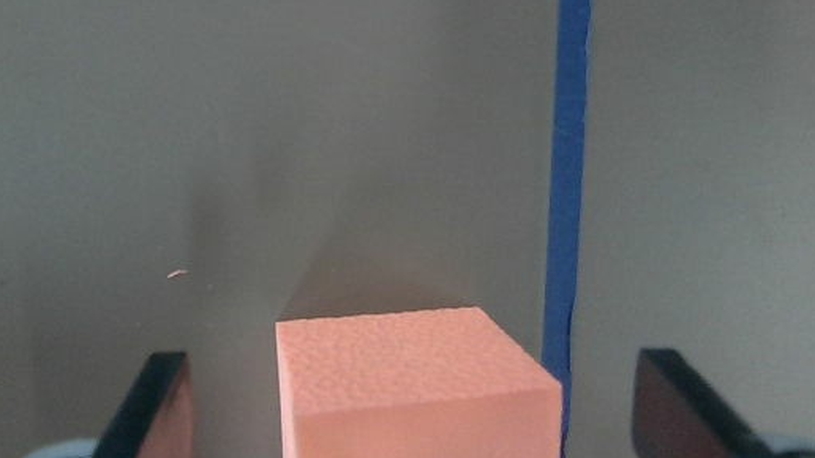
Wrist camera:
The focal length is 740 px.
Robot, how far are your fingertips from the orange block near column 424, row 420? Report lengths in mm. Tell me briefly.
The orange block near column 424, row 420 lies roughly 11 mm from the fingertips.
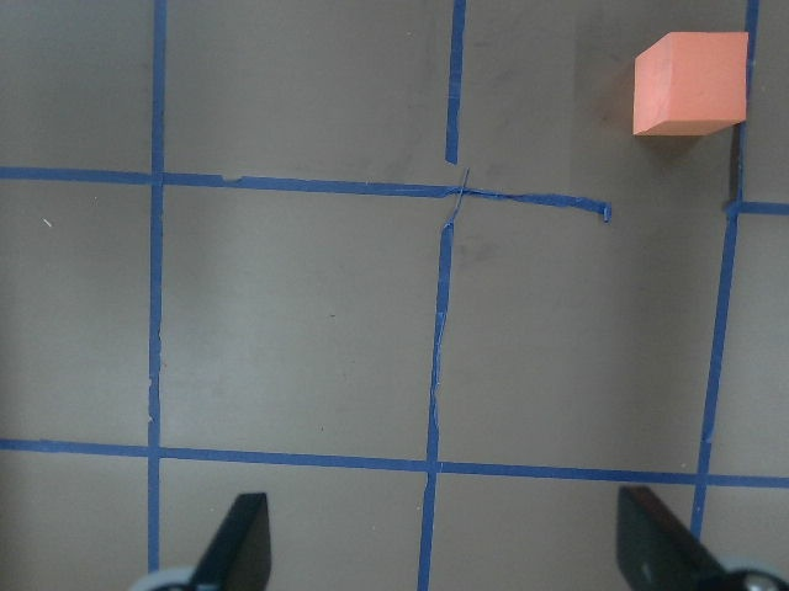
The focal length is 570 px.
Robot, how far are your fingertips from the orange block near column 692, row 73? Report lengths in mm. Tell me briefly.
The orange block near column 692, row 73 lies roughly 386 mm from the fingertips.
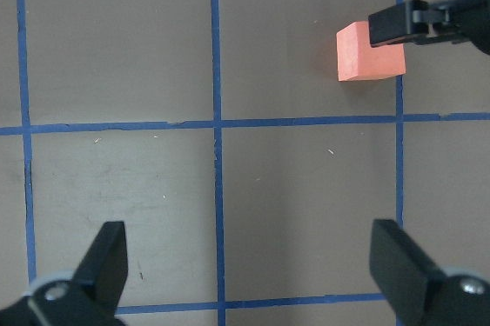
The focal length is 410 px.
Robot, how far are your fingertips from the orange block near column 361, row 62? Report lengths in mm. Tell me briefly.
The orange block near column 361, row 62 lies roughly 362 mm from the fingertips.
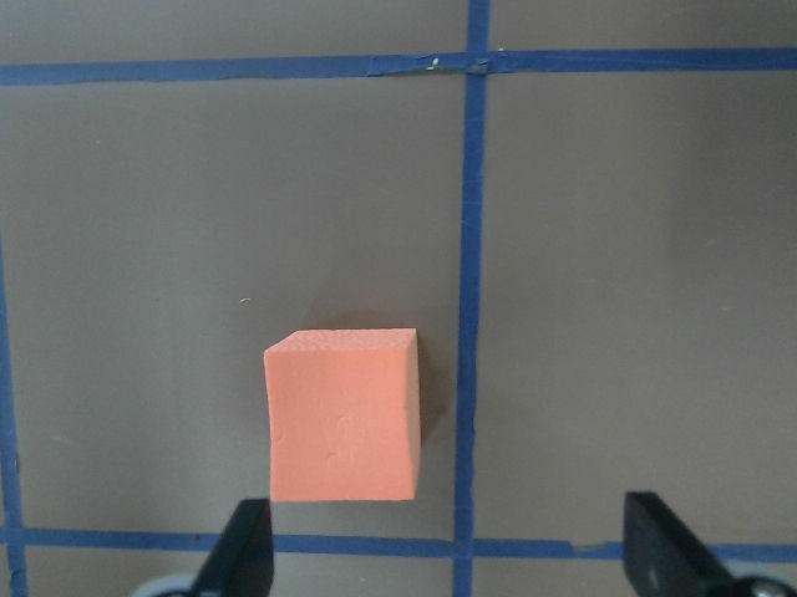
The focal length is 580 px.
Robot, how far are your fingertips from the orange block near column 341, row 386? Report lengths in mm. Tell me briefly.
The orange block near column 341, row 386 lies roughly 80 mm from the fingertips.
